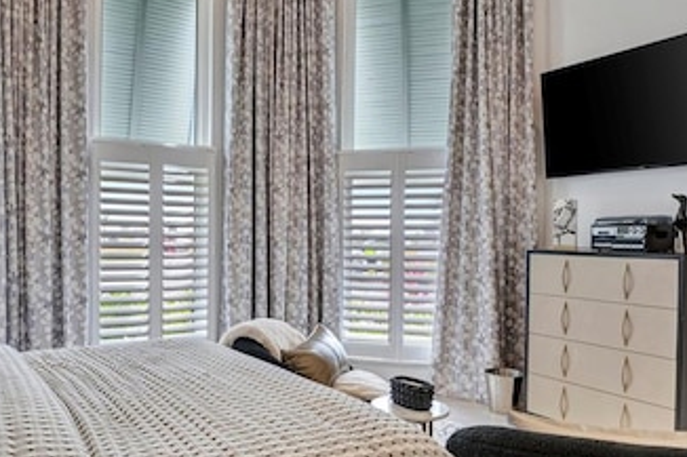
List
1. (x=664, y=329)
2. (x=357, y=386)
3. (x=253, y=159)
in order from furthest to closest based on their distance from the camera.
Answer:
(x=253, y=159) > (x=664, y=329) > (x=357, y=386)

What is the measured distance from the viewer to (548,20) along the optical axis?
4.11 metres

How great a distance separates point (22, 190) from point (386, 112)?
2561 mm

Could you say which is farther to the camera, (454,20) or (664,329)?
(454,20)

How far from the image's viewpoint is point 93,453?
0.97 meters

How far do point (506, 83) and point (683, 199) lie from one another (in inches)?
49.2

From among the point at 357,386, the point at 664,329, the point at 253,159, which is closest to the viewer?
the point at 357,386

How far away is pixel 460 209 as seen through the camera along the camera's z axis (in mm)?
4082

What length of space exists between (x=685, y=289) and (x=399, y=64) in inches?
90.8

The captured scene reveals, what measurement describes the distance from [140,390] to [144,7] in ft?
10.5

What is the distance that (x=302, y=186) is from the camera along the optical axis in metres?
4.14

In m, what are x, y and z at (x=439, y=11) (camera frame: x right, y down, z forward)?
(0.63, -1.53, 4.31)

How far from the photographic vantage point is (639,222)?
3.32 meters

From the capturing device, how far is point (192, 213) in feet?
12.9

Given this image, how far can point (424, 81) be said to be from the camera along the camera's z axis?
4314 mm

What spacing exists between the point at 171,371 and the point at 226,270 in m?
2.40

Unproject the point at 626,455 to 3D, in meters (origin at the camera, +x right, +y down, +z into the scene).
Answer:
(0.62, 0.51, 1.44)

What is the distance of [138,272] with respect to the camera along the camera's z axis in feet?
11.9

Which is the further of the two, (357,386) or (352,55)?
(352,55)

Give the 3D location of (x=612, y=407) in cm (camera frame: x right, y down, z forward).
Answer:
(133, 92, 326)

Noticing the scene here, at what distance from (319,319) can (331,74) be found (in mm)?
1750

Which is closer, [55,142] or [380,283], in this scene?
[55,142]

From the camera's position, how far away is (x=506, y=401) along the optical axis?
377cm
